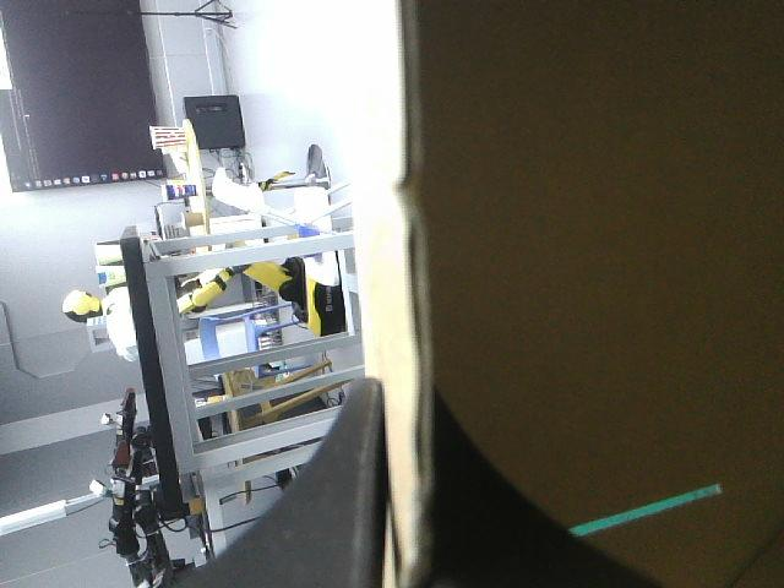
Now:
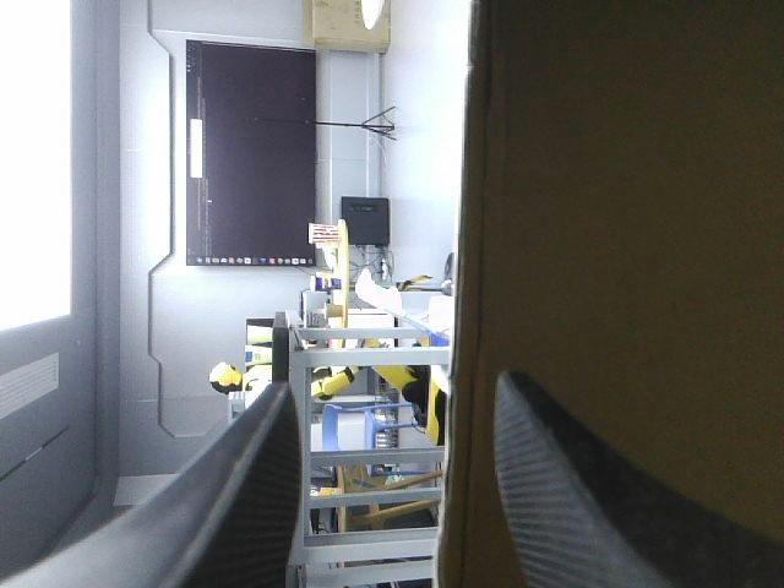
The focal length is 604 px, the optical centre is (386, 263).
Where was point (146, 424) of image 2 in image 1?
[2, 370]
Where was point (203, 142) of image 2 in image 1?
[6, 47]
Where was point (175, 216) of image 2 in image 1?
out of view
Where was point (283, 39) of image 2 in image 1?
out of view
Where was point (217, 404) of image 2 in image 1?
[80, 337]
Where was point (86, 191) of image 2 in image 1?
out of view
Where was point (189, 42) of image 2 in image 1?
out of view
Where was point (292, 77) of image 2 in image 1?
out of view
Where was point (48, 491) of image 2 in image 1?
out of view
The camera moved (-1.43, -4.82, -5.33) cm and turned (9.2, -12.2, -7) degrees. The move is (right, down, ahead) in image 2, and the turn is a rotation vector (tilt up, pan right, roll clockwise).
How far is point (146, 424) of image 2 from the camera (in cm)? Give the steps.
In image 1: (2, 370)
Lens distortion: small
With the camera's turn undone = (2, 370) rotated by (-9.2, 12.2, 7) degrees = (139, 419)
Shift in x = 139 - 146 = -7 px, too small to triangulate
Depth ≈ 494.2 cm
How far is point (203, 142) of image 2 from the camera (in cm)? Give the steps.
In image 1: (6, 47)
Lens distortion: small
With the camera's turn undone = (6, 47) rotated by (-9.2, 12.2, 7) degrees = (197, 135)
Shift in y = 135 - 142 = -7 px, too small to triangulate
Depth ≈ 495.4 cm
